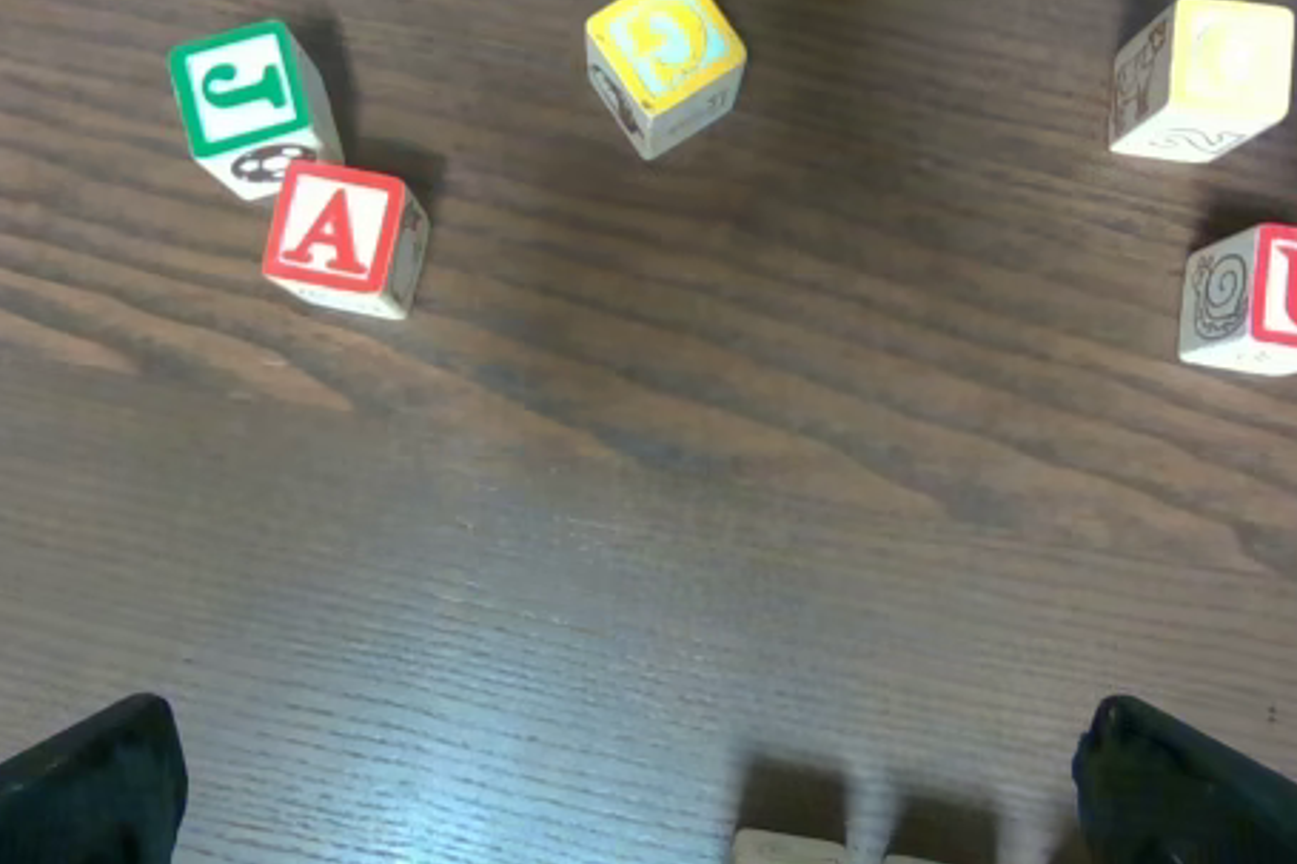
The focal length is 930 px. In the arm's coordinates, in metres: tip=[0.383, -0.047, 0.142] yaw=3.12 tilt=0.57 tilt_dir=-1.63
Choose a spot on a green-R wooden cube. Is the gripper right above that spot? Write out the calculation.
Green-R wooden cube: at (252, 95)
Going straight down, the gripper lands at: (604, 614)
Gap right in the image ≈ -0.088 m
Gap up in the image ≈ 0.127 m
Image right, in the arm's axes = (cos(yaw), sin(yaw)) = (cos(3.12), sin(3.12)) = (-1.000, 0.022)
Image up, in the arm's axes = (-sin(yaw), cos(yaw)) = (-0.022, -1.000)
Move = gap right × image right + gap up × image up = -0.088 × (-1.000, 0.022) + 0.127 × (-0.022, -1.000) = (0.085, -0.129) m
New position = tip + move = (0.383, -0.047) + (0.085, -0.129) = (0.468, -0.176) m
Distance to move = √(0.085² + (-0.129)²) = 0.154 m
Lined up (within 0.02 m)? 0.154 ≥ 0.02, so no
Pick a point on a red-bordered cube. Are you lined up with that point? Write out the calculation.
Red-bordered cube: at (346, 240)
Going straight down, the gripper lands at: (604, 614)
Gap right in the image ≈ -0.064 m
Gap up in the image ≈ 0.091 m
Image right, in the arm's axes = (cos(yaw), sin(yaw)) = (cos(3.12), sin(3.12)) = (-1.000, 0.022)
Image up, in the arm's axes = (-sin(yaw), cos(yaw)) = (-0.022, -1.000)
Move = gap right × image right + gap up × image up = -0.064 × (-1.000, 0.022) + 0.091 × (-0.022, -1.000) = (0.062, -0.092) m
New position = tip + move = (0.383, -0.047) + (0.062, -0.092) = (0.445, -0.139) m
Distance to move = √(0.062² + (-0.092)²) = 0.111 m
Lined up (within 0.02 m)? 0.111 ≥ 0.02, so no
